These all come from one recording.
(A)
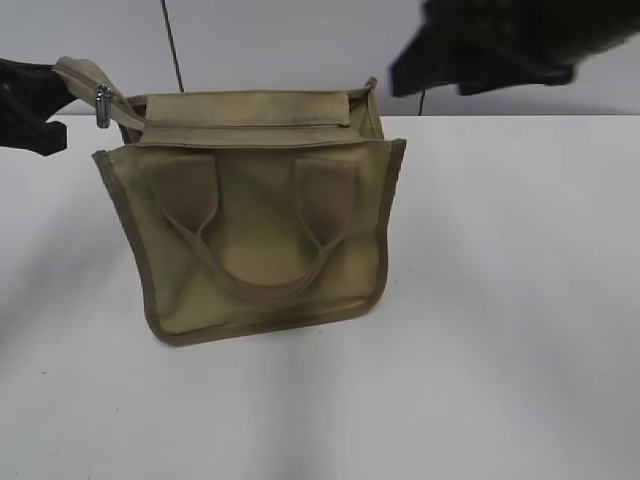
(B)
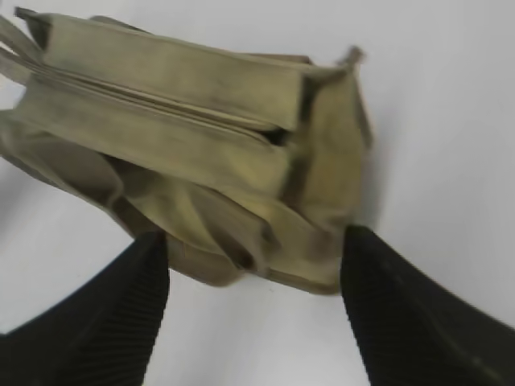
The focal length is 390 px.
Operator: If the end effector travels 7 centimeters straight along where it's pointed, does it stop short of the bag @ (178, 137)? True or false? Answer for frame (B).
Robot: True
